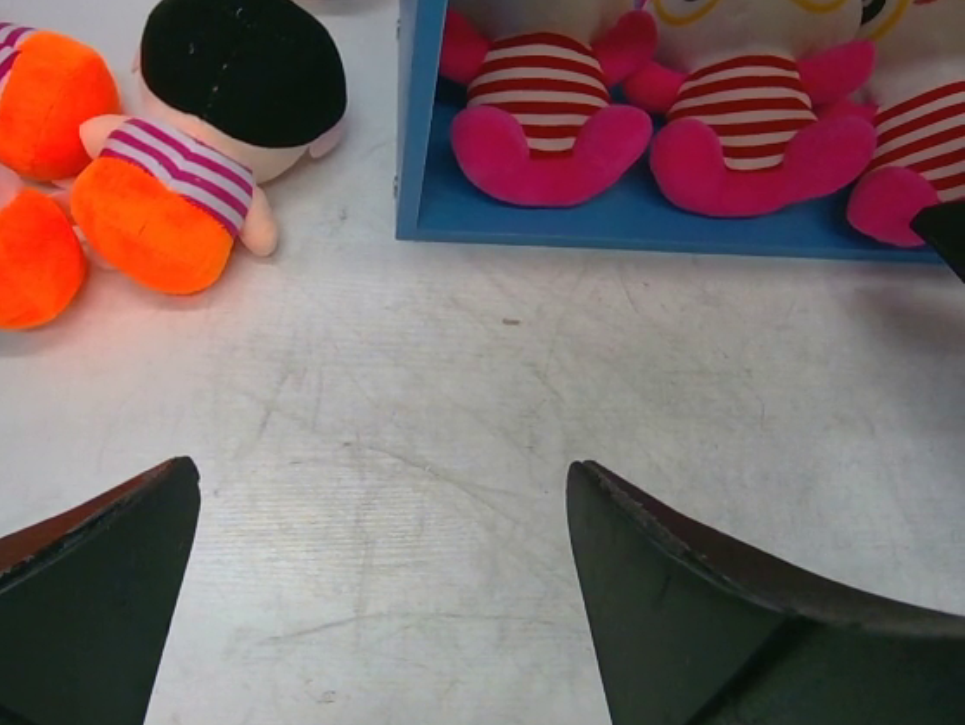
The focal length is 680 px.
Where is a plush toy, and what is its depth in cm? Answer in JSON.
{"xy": [754, 66], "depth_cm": 37.6}
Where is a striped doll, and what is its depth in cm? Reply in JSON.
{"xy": [913, 16], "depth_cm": 39.0}
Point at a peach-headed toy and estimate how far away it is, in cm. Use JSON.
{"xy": [2, 92], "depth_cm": 36.3}
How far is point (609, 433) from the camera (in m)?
0.391
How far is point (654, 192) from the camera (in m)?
0.426
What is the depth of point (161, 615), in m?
0.127
